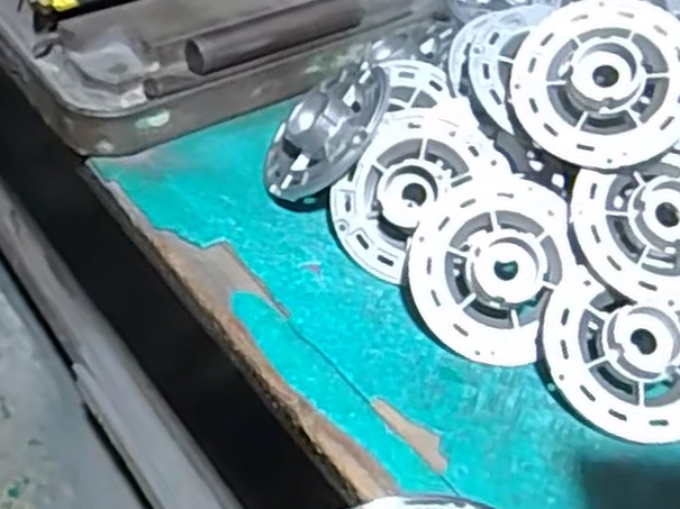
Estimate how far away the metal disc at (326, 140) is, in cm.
61.1
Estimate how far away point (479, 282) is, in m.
0.52
